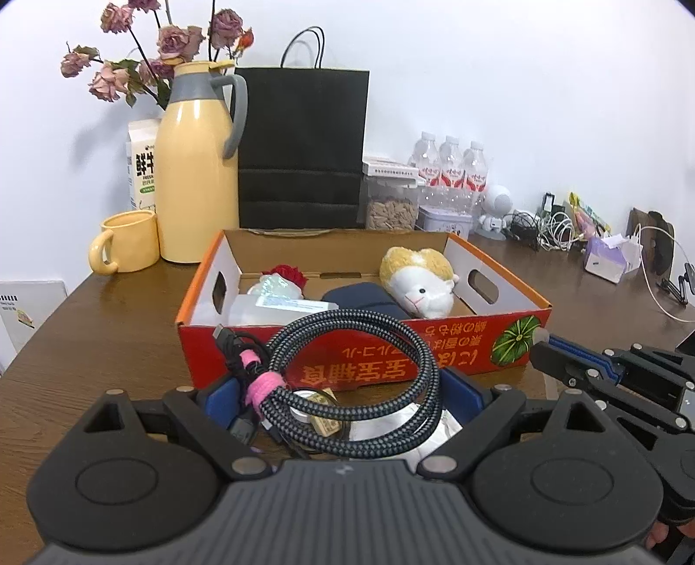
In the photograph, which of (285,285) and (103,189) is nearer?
(285,285)

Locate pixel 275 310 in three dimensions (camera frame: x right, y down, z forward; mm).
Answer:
(-54, 21, 240)

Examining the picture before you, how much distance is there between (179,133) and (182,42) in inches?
6.44

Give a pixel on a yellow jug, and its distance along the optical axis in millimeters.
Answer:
(194, 174), 410 millimeters

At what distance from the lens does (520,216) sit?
735 millimetres

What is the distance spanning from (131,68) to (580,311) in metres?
0.896

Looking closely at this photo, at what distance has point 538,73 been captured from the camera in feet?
2.049

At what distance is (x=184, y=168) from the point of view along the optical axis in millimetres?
402

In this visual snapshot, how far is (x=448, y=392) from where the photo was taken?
0.126 m

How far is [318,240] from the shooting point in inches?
16.89

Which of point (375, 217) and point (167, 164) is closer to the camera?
point (167, 164)

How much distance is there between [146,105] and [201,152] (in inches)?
13.92

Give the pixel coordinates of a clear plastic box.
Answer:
[277, 307]

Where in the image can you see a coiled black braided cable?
(348,319)

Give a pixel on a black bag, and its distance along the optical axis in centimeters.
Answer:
[300,151], 56.0 centimeters

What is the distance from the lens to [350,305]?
32.3 centimetres

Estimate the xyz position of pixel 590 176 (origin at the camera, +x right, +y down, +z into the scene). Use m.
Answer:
(0.761, -0.336, 0.770)

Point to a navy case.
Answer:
[364, 298]

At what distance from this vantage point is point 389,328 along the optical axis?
0.162 meters

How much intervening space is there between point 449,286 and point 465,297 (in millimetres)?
72

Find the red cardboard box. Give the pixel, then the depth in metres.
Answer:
(456, 348), 0.259 metres

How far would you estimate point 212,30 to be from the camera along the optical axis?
371 millimetres

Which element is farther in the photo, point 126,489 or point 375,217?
point 375,217
